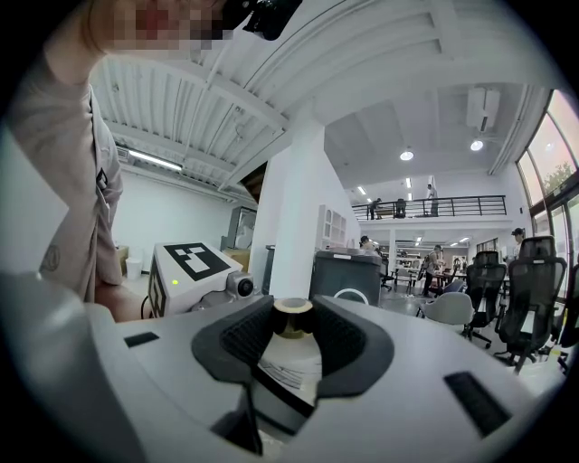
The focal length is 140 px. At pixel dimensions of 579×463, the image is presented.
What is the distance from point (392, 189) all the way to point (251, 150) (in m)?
6.345

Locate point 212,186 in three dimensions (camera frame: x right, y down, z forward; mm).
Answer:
(-2253, -1250, 3451)

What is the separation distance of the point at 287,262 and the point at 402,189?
6903mm

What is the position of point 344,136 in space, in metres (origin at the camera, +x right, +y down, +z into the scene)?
(1.796, -3.275, 4.007)

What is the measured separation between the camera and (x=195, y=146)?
1.969 m

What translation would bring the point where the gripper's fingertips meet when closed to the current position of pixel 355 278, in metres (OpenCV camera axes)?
(0.465, 0.292, 0.795)

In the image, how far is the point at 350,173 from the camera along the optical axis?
5.824 metres

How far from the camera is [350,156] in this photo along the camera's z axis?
492.6 cm

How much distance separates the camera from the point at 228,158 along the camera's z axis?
7.806 feet

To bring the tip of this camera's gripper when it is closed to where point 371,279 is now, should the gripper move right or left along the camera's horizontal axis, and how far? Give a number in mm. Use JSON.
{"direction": "right", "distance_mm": 565}

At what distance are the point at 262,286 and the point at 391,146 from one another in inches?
229.18

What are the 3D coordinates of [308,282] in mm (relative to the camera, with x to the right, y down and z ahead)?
(132, 405, 1030)

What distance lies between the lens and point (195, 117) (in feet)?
3.857

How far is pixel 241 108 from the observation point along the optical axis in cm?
128.6

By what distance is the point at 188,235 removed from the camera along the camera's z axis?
318.1 cm

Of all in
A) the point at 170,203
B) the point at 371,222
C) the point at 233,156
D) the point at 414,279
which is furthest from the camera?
the point at 371,222

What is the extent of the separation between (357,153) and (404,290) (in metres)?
5.162

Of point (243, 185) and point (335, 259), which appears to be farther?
point (243, 185)

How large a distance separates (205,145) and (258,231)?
1.898 metres

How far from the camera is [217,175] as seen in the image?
3.065 m

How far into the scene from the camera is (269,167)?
73.08 inches

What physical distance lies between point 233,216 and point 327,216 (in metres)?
1.828

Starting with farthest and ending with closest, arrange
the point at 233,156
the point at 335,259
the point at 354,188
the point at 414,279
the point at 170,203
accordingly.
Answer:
the point at 354,188, the point at 414,279, the point at 170,203, the point at 233,156, the point at 335,259

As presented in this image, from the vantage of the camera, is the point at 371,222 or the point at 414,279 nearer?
the point at 414,279

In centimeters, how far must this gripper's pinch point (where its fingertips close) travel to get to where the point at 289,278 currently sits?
83.9

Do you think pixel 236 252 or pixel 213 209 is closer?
pixel 236 252

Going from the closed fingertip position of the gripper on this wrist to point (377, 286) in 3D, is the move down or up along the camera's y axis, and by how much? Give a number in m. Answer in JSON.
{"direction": "down", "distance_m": 0.355}
